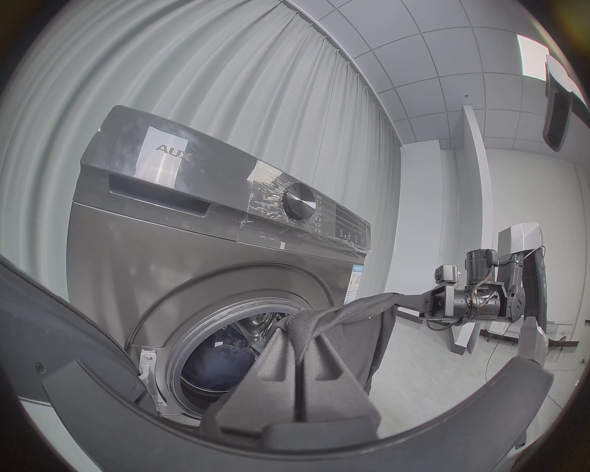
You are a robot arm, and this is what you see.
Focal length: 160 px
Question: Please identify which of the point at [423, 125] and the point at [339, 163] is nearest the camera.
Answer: the point at [339, 163]

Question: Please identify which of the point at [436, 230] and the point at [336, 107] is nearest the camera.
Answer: the point at [336, 107]

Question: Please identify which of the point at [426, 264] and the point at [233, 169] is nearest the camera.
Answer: the point at [233, 169]

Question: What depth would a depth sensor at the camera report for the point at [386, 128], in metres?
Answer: 1.95 m

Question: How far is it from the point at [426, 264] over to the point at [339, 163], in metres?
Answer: 1.97 m

